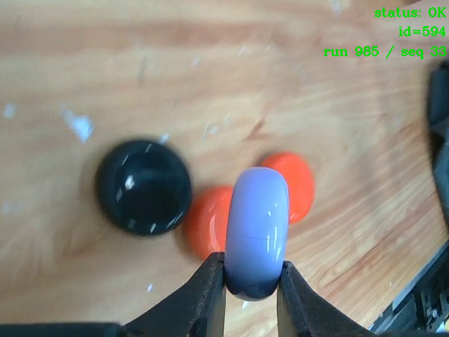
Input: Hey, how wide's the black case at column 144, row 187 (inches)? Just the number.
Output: 1.8
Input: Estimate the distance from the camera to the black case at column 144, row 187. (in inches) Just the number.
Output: 6.7
